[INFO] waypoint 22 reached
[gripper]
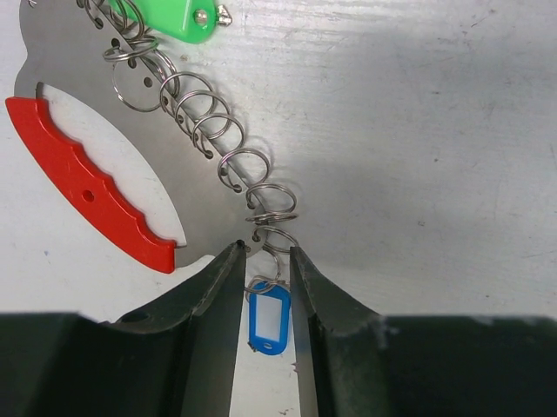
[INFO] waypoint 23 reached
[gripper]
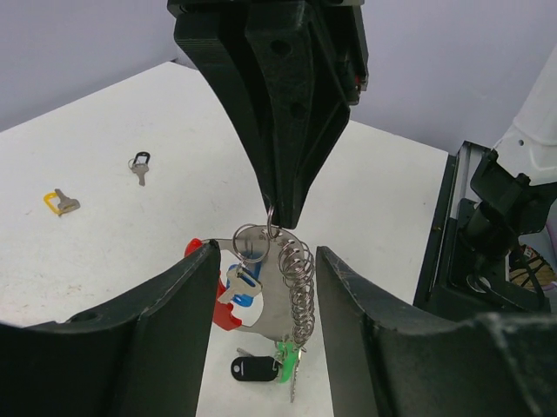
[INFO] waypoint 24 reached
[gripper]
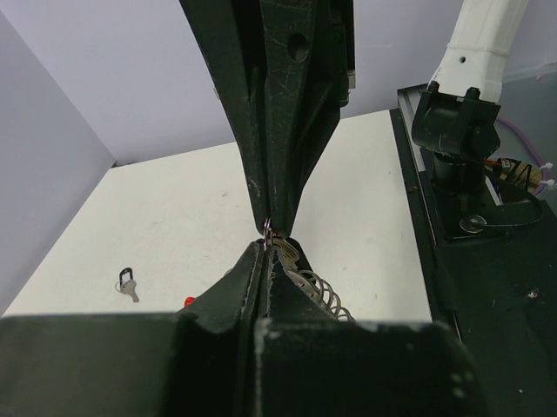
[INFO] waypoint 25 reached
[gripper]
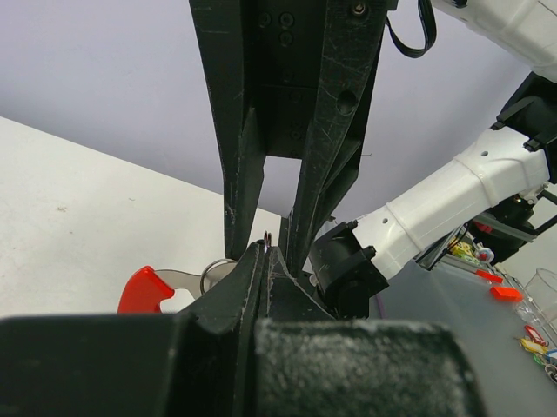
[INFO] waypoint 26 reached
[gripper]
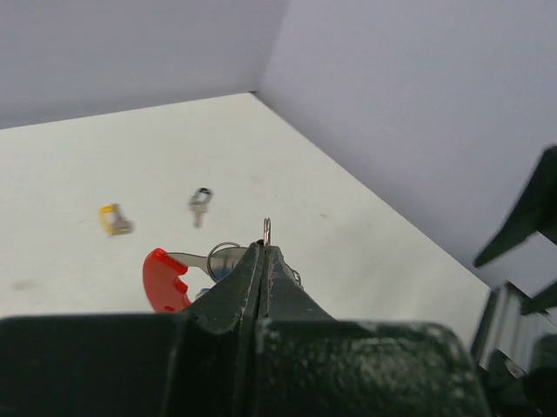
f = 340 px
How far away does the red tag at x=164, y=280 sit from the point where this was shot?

17.5 cm

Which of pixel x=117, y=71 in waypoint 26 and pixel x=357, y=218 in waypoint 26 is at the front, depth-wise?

Pixel x=117, y=71 in waypoint 26

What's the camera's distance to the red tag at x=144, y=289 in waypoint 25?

16.8 cm

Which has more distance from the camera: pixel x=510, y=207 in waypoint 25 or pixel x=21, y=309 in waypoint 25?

Pixel x=510, y=207 in waypoint 25

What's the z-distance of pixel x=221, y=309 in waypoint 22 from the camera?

9.0 cm

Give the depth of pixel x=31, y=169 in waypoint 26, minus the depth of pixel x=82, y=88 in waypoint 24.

-32.4 cm

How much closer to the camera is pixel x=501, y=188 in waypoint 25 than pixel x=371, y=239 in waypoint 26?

30.1 cm

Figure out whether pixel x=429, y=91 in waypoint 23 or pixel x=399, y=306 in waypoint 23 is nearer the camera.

Pixel x=399, y=306 in waypoint 23

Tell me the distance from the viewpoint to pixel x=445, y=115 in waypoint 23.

69.9 cm

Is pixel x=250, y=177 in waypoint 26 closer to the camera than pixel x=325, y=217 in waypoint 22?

No

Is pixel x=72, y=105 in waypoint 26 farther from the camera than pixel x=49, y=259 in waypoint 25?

Yes

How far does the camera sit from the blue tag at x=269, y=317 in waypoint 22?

18.5 cm

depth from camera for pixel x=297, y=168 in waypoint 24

15.9 cm

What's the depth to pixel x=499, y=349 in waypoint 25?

57.8 cm

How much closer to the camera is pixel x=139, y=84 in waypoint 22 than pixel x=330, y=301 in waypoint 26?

34.9 cm

